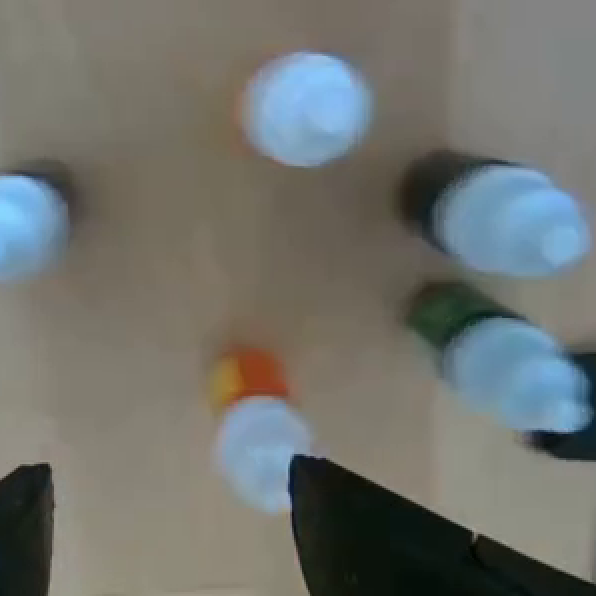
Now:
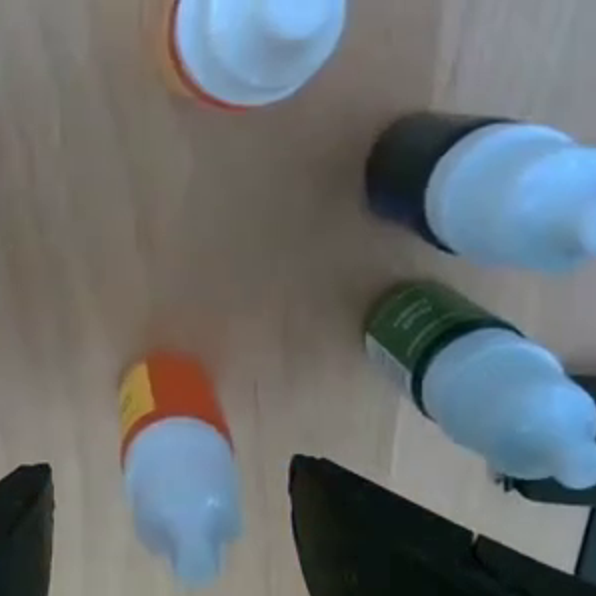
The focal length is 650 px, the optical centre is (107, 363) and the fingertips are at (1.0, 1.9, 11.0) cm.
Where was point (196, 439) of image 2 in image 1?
[270, 412]
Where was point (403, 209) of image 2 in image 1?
[421, 229]
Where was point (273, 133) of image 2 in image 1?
[321, 176]
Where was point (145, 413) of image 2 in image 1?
[230, 392]
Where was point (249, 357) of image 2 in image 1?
[313, 345]
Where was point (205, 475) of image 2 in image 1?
[277, 441]
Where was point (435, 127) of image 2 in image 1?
[445, 164]
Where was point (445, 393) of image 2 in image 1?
[463, 366]
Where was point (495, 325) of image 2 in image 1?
[501, 315]
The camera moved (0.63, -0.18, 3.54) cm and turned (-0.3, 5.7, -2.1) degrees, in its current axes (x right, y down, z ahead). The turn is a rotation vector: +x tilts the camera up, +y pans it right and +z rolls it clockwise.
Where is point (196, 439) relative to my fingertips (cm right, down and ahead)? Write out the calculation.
Same point in image 1: (270, 412)
Lens distortion: small
Without the rotation = (270, 412) rotated by (0.3, -5.7, 2.1) degrees = (201, 412)
Shift in y = 412 - 439 = -27 px
Pixels from centre = 412 - 363 = 49 px
Depth = (focal length * move down - pixels from centre * move ahead) / shift = (650 * (-0.18) - 49 * 3.54) / (-27) = (-117 - 173.46) / (-27) = -290.46 / (-27) = 10.8 cm
Right of the camera = (x - centre x) * depth / focal length = (196 - 107) * 10.8 / 650 = 1.5 cm
Down from the camera = (y - centre y) * depth / focal length = (439 - 363) * 10.8 / 650 = 1.3 cm
Offset = (right, down, depth) - fingertips = (1.5, 1.3, 10.8) - (1.0, 1.9, 11.0) = (0.5, -0.6, -0.2) cm
Is that point where the fingertips would close? yes
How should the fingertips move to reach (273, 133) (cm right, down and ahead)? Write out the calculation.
Same point in image 1: (321, 176)
Lens distortion: small
Without the rotation = (321, 176) rotated by (0.3, -5.7, 2.1) degrees = (258, 184)
Shift in y = 184 - 133 = 51 px
Pixels from centre = 184 - 363 = -179 px
Depth = (focal length * move down - pixels from centre * move ahead) / shift = (650 * (-0.18) - (-179) * 3.54) / 51 = (-117 - (-633.66)) / 51 = 516.66 / 51 = 10.1 cm
Right of the camera = (x - centre x) * depth / focal length = (273 - 107) * 10.1 / 650 = 2.6 cm
Down from the camera = (y - centre y) * depth / focal length = (133 - 363) * 10.1 / 650 = -3.6 cm
Offset = (right, down, depth) - fingertips = (2.6, -3.6, 10.1) - (1.0, 1.9, 11.0) = (1.6, -5.5, -0.9) cm
Is that point where the fingertips would close? no
